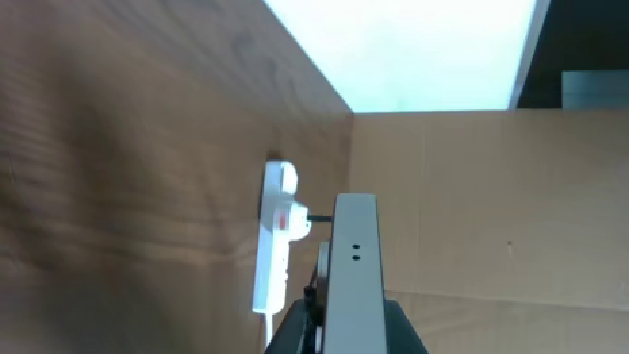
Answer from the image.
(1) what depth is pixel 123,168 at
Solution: Roughly 37.9 centimeters.
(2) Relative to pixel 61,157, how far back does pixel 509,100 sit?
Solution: Roughly 58.0 centimeters.
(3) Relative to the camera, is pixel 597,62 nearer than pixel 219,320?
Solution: Nope.
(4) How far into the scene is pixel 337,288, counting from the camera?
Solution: Roughly 8.3 centimeters.
